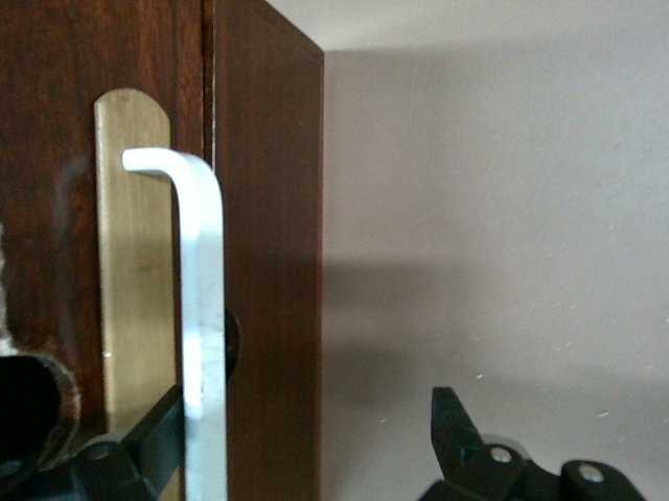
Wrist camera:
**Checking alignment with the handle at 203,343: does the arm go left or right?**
left

